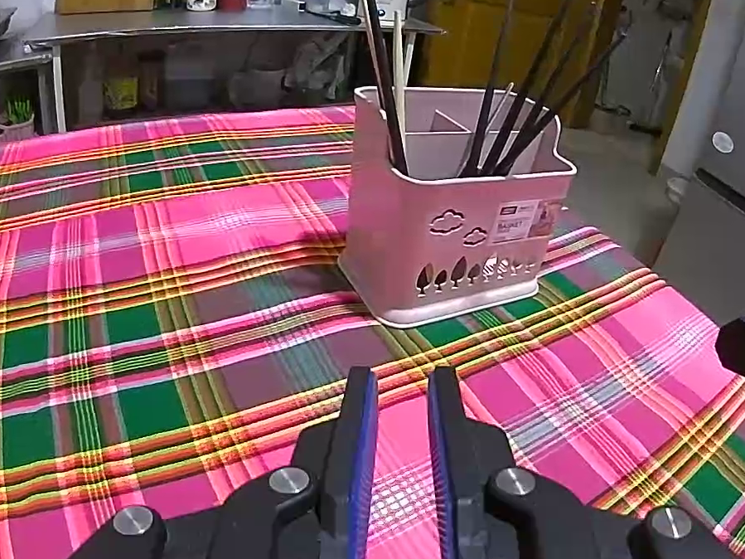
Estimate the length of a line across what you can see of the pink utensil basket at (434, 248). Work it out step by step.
True span ≈ 18.1 cm
Edges: (447, 317), (470, 89)
Span in pixels = sqrt((470 - 447)^2 + (317 - 89)^2) = 229 px
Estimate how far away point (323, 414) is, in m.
0.279
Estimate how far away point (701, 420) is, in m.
0.314
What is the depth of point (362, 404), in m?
0.105
